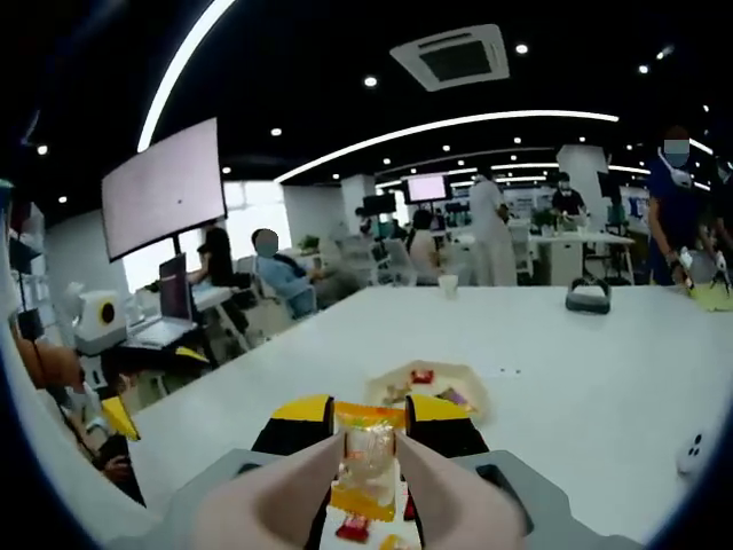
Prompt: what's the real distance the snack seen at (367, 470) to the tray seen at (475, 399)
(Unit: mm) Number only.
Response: 318

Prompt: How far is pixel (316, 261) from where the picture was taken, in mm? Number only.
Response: 3661

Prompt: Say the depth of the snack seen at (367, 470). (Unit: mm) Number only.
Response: 89

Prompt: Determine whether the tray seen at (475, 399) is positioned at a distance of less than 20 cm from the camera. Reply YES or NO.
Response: NO.

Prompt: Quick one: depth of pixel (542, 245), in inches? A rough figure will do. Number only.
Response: 90

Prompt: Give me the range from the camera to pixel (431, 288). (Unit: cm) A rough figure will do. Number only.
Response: 105

